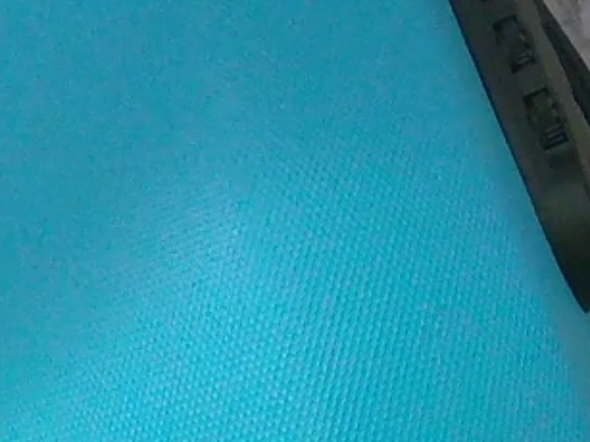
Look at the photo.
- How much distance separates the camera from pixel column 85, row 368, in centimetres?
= 12.2
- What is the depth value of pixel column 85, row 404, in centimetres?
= 12.0
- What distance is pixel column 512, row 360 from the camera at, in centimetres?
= 10.4
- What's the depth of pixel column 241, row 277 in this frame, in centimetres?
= 11.7
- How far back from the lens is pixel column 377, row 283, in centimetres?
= 11.1
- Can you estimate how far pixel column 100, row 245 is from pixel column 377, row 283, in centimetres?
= 4.8
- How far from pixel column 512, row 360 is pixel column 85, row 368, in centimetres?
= 6.7
